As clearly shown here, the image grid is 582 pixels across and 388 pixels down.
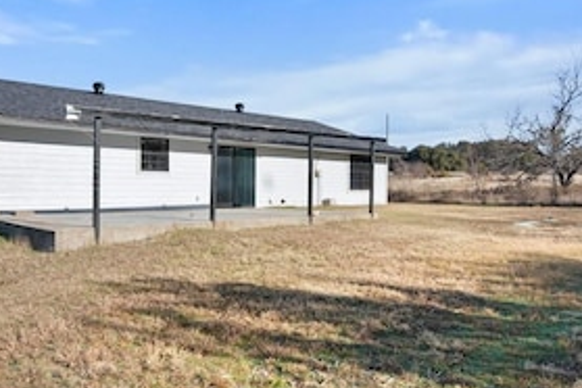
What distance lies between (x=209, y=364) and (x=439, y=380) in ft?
5.30

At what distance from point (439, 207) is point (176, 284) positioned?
20.0m

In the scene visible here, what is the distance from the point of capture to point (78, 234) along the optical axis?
30.0 ft

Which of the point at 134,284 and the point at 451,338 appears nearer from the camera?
the point at 451,338

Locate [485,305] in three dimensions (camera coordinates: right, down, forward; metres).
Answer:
(2.03, 1.19, 6.04)

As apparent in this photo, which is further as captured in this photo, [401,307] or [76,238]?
[76,238]

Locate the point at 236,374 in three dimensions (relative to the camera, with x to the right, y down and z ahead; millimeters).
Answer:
(-393, 1266, 3870)

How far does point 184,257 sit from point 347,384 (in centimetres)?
513

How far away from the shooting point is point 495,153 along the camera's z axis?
32.2m

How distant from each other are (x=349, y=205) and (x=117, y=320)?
1561cm

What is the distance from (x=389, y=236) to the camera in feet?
39.5

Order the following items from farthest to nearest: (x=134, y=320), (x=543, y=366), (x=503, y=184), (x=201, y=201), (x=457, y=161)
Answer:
(x=457, y=161) → (x=503, y=184) → (x=201, y=201) → (x=134, y=320) → (x=543, y=366)

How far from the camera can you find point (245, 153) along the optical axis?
1702 centimetres

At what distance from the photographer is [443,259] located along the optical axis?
903cm

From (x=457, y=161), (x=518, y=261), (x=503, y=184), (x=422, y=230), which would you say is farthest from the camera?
(x=457, y=161)

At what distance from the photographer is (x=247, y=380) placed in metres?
3.77

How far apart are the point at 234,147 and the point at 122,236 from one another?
23.9 feet

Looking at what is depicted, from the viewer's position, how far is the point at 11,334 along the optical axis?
4601mm

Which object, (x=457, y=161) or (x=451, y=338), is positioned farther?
(x=457, y=161)

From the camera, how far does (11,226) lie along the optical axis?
32.9 ft

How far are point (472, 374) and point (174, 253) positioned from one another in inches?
224

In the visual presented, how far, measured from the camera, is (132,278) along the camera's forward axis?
6907 millimetres

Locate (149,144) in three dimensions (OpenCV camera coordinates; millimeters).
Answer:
(-3883, -1312, 14737)
